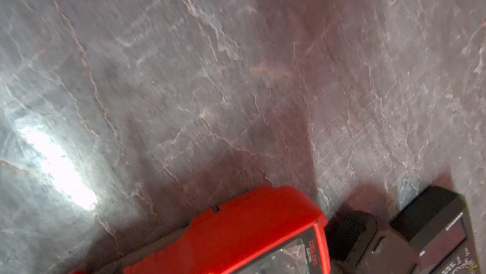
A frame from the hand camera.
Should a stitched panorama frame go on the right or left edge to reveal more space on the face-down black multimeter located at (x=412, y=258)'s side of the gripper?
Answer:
right
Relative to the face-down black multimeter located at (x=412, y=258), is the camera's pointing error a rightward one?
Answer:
no
